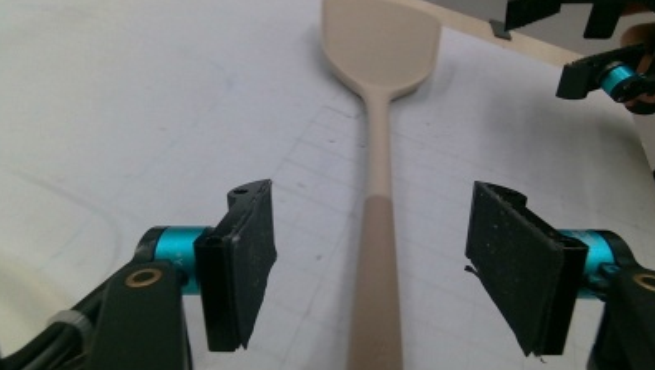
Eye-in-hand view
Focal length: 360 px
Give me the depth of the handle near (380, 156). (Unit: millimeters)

210

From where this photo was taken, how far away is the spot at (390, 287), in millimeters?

154

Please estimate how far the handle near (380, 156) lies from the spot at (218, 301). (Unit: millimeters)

153

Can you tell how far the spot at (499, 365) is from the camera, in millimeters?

151

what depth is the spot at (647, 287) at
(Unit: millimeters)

61

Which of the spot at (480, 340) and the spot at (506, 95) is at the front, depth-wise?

spot at (480, 340)

